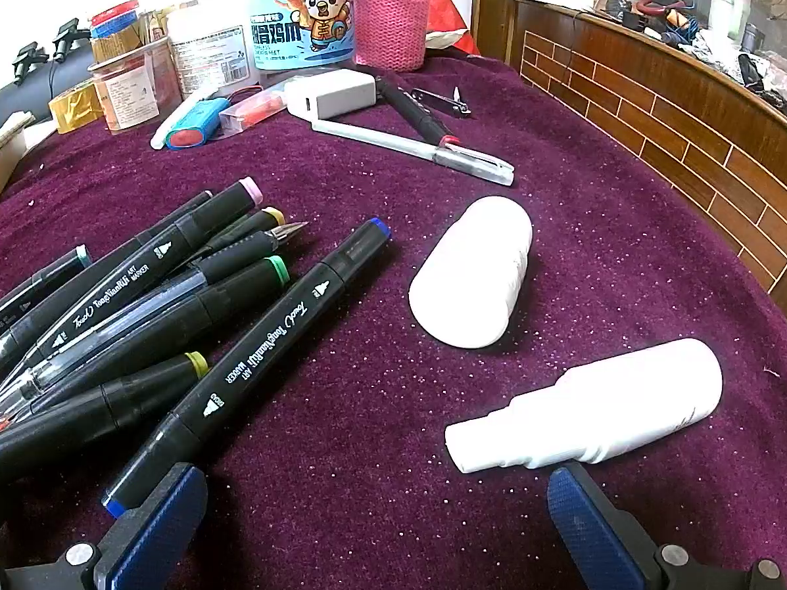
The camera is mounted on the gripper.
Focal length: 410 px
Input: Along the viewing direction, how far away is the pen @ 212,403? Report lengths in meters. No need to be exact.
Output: It's 0.11 meters away.
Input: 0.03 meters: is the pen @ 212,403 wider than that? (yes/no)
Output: no
